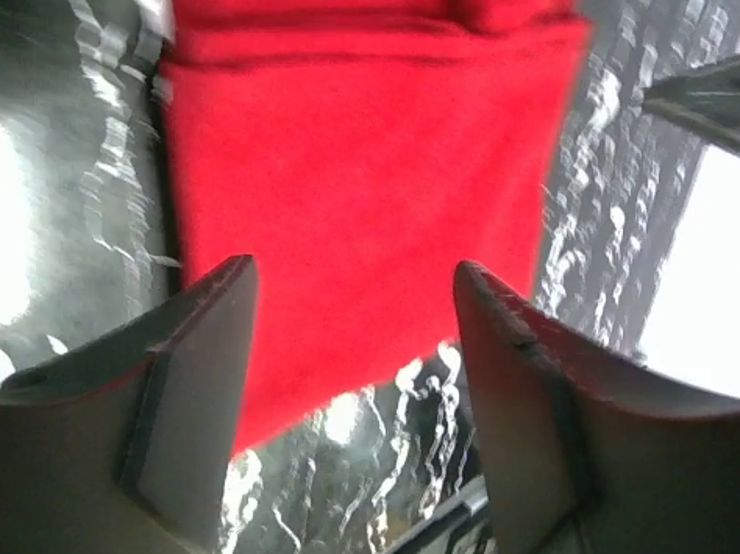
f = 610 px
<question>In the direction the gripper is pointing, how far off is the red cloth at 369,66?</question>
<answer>0.117 m</answer>
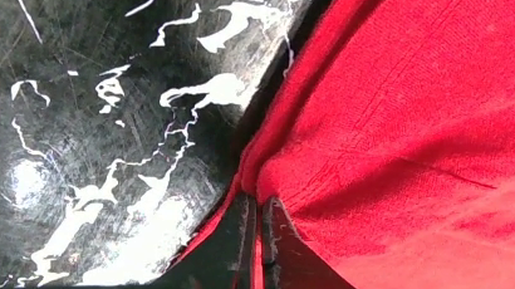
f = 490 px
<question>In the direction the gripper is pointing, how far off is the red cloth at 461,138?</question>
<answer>0.019 m</answer>
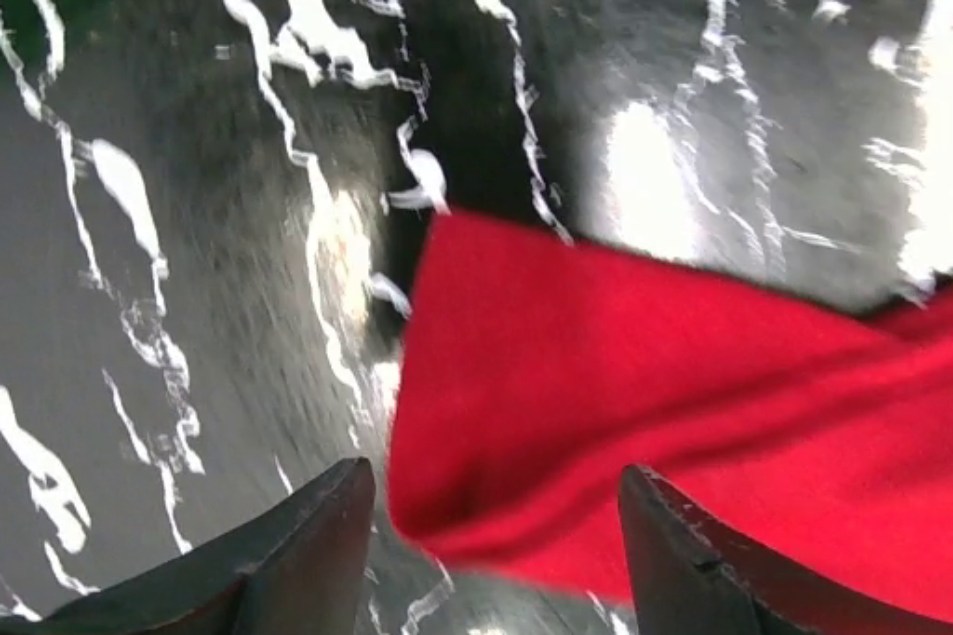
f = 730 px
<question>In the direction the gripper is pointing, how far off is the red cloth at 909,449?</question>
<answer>0.022 m</answer>
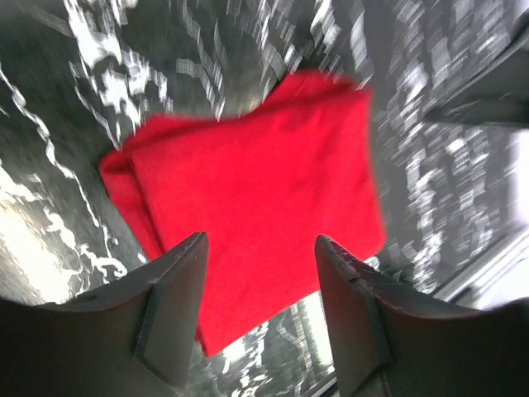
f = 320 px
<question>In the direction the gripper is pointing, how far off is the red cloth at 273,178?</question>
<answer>0.134 m</answer>
